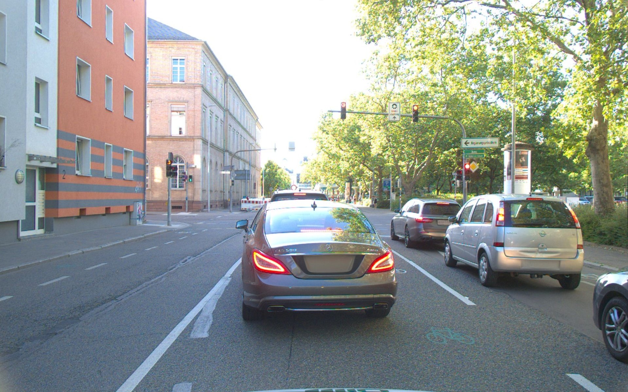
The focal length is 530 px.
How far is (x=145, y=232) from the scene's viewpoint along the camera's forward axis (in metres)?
20.8

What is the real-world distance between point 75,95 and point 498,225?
15956 millimetres

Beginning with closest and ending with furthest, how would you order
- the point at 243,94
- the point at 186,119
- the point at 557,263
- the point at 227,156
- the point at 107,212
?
1. the point at 557,263
2. the point at 107,212
3. the point at 186,119
4. the point at 227,156
5. the point at 243,94

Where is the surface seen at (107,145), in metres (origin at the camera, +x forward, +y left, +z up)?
(22.46, 9.01, 1.92)

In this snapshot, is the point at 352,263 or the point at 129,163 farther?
the point at 129,163

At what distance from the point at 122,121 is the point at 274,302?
20.5 meters

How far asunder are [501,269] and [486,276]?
0.36 metres

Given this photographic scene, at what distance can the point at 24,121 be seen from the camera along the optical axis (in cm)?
1562

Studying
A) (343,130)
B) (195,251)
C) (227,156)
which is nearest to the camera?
(195,251)

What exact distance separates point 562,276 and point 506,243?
1.38m

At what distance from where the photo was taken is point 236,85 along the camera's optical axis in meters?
60.4

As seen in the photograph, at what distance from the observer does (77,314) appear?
7.08m

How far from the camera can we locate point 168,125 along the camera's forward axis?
1738 inches

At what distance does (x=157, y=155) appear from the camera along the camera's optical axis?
1736 inches

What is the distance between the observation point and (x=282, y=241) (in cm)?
561

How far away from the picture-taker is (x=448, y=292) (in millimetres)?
8578

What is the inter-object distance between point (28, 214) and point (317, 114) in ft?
187

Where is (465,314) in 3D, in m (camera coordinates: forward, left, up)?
(6.94, -1.92, -1.53)

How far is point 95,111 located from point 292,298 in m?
18.0

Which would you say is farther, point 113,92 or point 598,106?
point 113,92

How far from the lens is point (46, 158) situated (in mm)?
16085

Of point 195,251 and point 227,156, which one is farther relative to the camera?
point 227,156

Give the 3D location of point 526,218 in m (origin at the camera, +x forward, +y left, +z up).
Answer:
(9.50, -3.73, -0.43)
